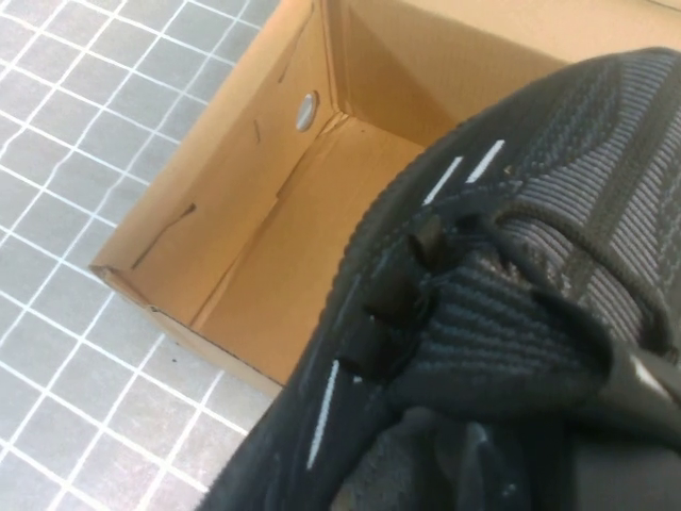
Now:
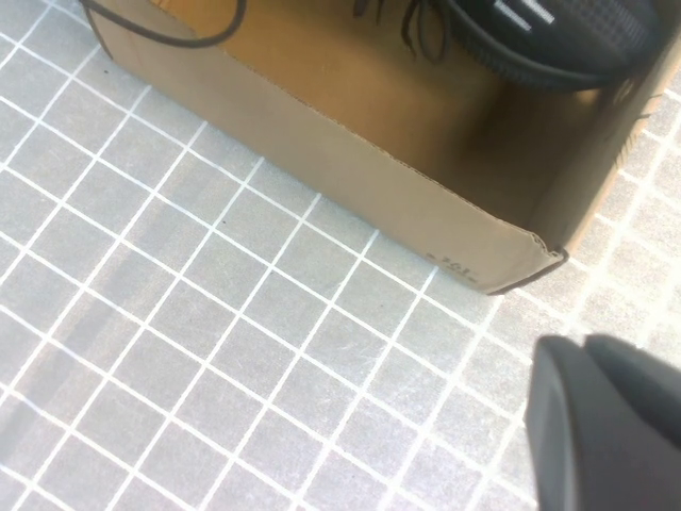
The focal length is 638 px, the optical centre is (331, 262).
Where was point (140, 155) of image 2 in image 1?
[213, 458]
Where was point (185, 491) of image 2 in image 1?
out of view
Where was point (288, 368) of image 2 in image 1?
out of view
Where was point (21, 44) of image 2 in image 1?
[85, 337]
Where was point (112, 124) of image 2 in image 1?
[181, 421]
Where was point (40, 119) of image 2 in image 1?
[105, 424]
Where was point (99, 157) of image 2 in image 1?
[168, 464]
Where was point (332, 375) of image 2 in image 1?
out of view
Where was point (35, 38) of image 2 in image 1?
[99, 329]
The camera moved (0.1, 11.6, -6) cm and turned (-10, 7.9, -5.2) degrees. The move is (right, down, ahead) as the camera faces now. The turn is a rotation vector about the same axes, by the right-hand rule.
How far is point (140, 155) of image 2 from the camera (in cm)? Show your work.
In image 1: (213, 458)
Lens distortion: small
Without the rotation = (213, 458) rotated by (10, -7.9, 5.2) degrees = (113, 331)
Parallax in y = 331 - 155 = 176 px
Pixels from centre = 331 - 262 = 69 px
Depth = (focal length · move down - pixels from centre · move ahead) / parallax = (638 · 11.6 - 69 · (-6)) / 176 = (7400.8 - (-414)) / 176 = 7814.8 / 176 = 44.4 cm
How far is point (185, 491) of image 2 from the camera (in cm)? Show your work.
In image 1: out of view, so can't triangulate
Estimated depth ≈ 40.5 cm
